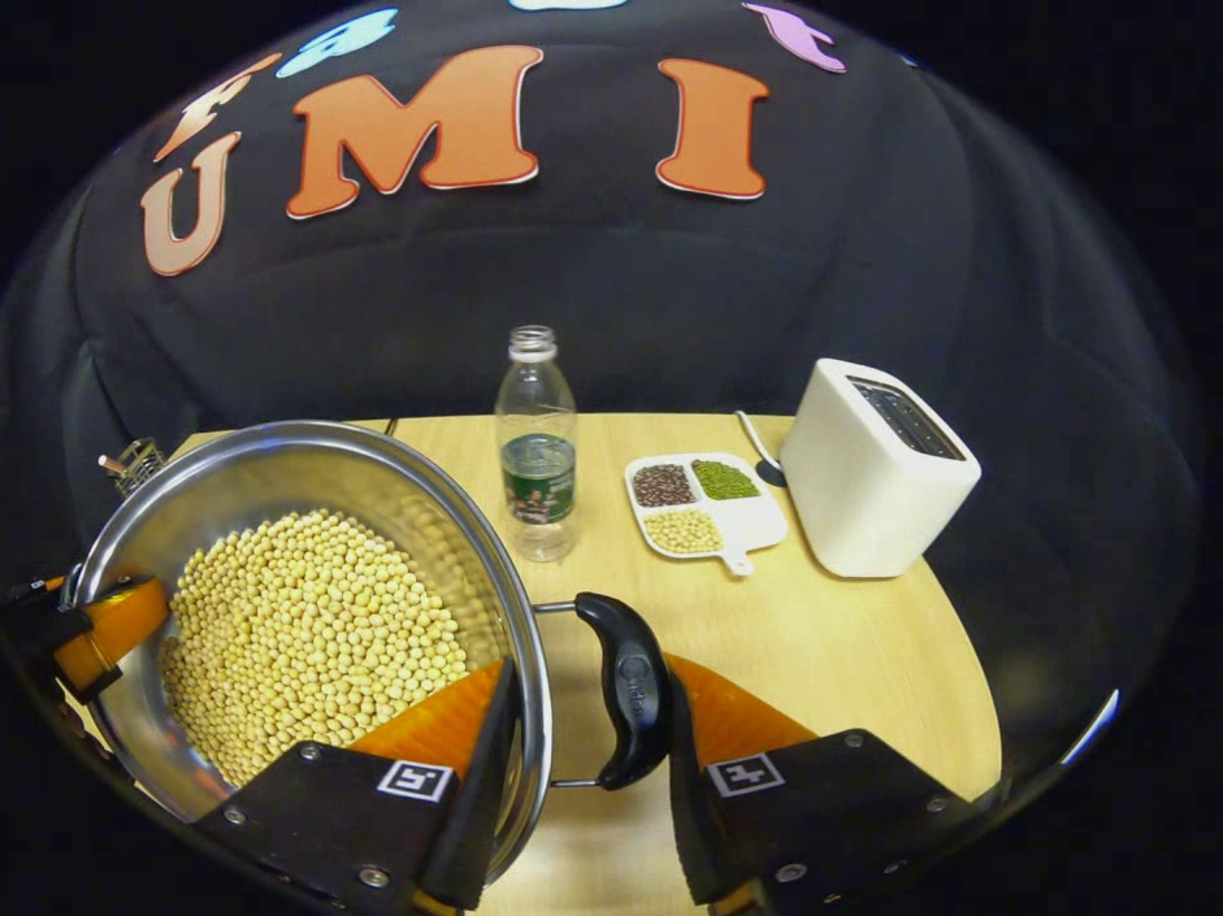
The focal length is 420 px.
Counting objects from the left edge of the photo, would the small bottle at pixel (533, 400) be counted before the white toaster? Answer in JSON. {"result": "yes"}
Suppose a coordinate system puts the white toaster at a higher x than the small bottle at pixel (533, 400). Toward which image side, right or left, does x increase? Answer in JSON. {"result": "right"}
